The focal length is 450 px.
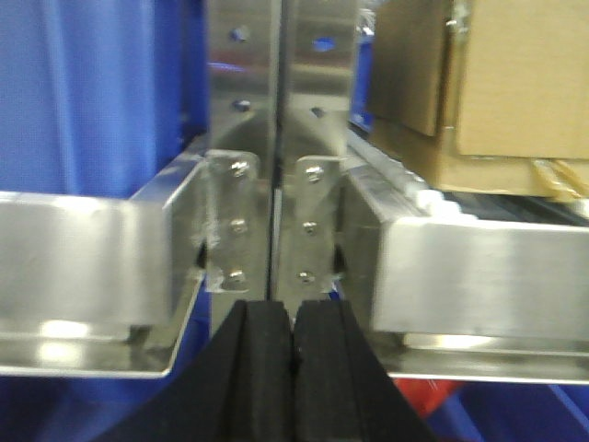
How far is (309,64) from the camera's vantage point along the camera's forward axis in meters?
0.317

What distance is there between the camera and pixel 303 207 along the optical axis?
360 mm

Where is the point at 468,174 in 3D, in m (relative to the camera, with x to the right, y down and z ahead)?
(0.168, -0.024, 0.415)

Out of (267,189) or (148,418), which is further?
(267,189)

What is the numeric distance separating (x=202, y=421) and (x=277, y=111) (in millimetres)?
282

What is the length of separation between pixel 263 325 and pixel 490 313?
19.0 centimetres

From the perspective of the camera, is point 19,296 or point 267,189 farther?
point 267,189

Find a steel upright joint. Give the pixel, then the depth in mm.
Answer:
(276,138), 339 mm

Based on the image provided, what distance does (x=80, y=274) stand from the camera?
22.7cm

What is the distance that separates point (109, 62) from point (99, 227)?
9.4 centimetres

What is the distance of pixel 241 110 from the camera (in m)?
0.319

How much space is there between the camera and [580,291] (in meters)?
0.243

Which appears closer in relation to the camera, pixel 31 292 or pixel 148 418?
pixel 148 418

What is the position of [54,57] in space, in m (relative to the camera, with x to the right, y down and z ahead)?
(-0.112, -0.070, 0.222)

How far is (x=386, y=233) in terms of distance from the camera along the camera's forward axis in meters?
0.230

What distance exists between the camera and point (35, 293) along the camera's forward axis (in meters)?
0.229

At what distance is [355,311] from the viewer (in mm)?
279

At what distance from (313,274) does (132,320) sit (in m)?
0.179
